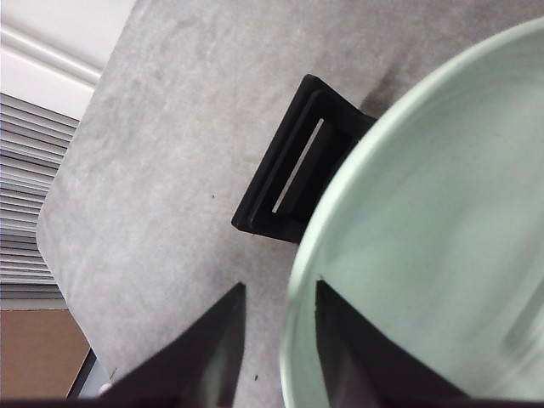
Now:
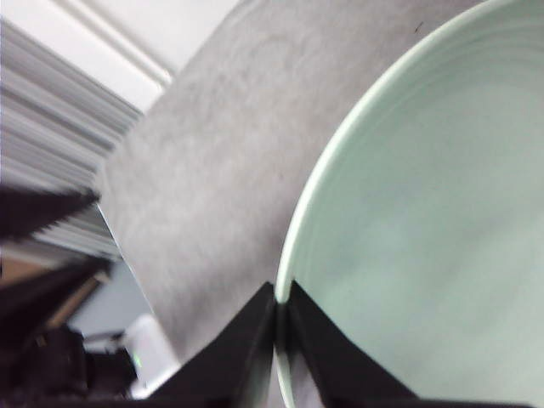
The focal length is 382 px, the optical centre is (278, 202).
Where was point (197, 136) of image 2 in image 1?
[122, 160]
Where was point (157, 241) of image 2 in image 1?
[101, 293]
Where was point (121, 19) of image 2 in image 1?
[52, 37]
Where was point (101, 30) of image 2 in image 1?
[36, 54]
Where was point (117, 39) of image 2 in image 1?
[56, 59]
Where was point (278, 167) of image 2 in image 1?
[208, 184]
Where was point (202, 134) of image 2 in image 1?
[127, 157]
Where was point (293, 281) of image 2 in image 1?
on the gripper
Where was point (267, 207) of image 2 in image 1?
[203, 237]
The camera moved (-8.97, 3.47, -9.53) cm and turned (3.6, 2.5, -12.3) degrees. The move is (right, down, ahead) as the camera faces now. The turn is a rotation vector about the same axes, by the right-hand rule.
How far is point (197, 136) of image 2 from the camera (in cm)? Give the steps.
Same point in image 1: (122, 160)
Lens distortion: small
Corrected for the turn = (122, 160) rotated by (-3.6, -2.5, 12.3) degrees = (114, 149)
Parallax in x = 114 - 197 = -83 px
Pixels from centre = 114 - 278 = -164 px
Depth = (focal length * move right - pixels from centre * move ahead) / parallax = (382 * (-8.97) - (-164) * (-9.53)) / (-83) = (-3426.54 - 1562.92) / (-83) = -4989.46 / (-83) = 60.1 cm
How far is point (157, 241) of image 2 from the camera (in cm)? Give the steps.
Same point in image 1: (101, 293)
Lens distortion: small
Corrected for the turn = (101, 293) rotated by (-3.6, -2.5, 12.3) degrees = (59, 278)
Parallax in x = 59 - 157 = -98 px
Pixels from centre = 59 - 278 = -219 px
Depth = (focal length * move right - pixels from centre * move ahead) / parallax = (382 * (-8.97) - (-219) * (-9.53)) / (-98) = (-3426.54 - 2087.07) / (-98) = -5513.61 / (-98) = 56.3 cm
